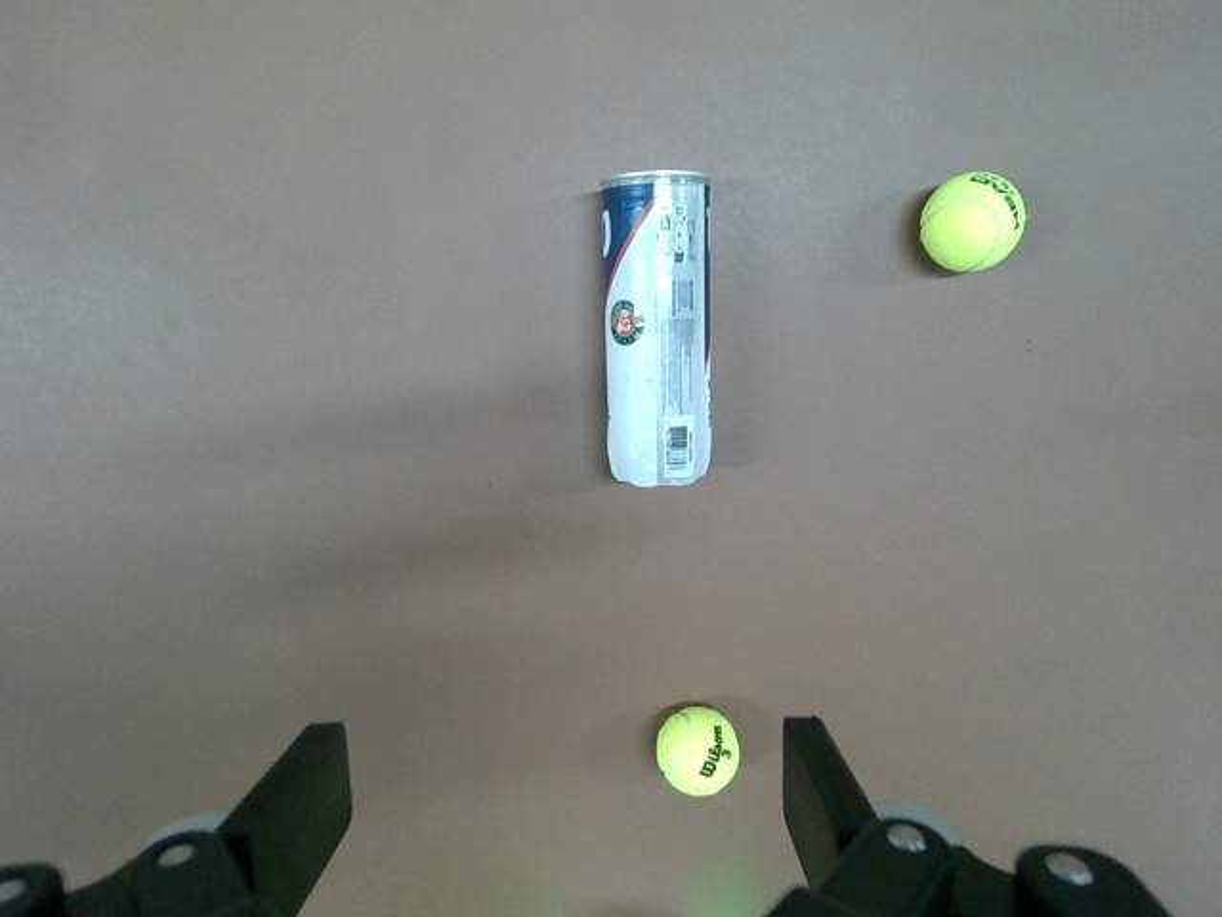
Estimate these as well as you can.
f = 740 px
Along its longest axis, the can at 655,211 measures 20.4 centimeters.
